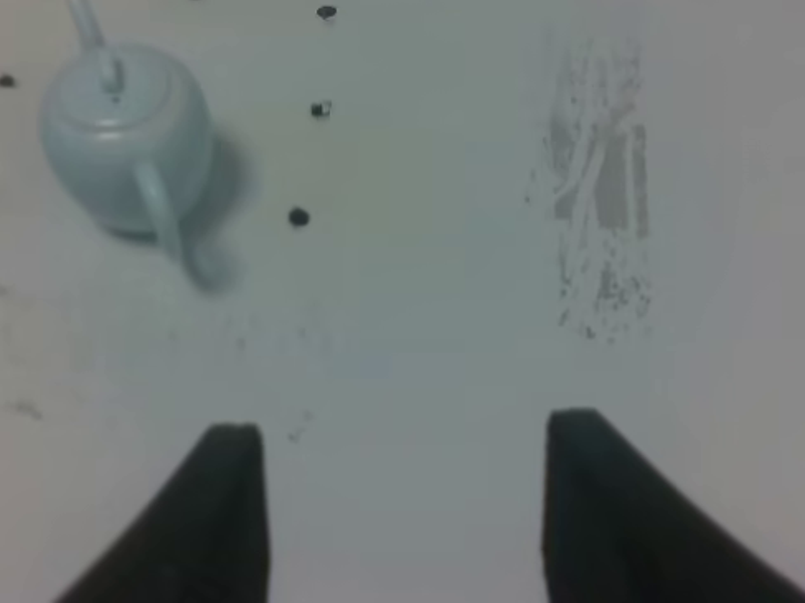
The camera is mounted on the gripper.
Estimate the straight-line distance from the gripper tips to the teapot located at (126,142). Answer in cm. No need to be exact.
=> 30 cm
